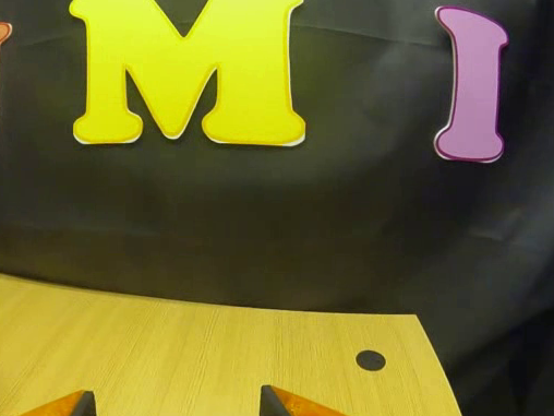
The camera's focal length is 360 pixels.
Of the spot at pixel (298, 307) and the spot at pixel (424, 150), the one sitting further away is the spot at pixel (298, 307).
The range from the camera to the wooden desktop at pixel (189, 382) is 450 millimetres.
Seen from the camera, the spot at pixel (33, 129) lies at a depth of 486 millimetres.
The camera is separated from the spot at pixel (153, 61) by 468 millimetres.
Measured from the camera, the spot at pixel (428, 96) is 496 millimetres away.
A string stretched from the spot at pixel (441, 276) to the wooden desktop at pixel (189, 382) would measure 513 millimetres.
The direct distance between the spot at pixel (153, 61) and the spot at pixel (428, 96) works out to 426 millimetres.
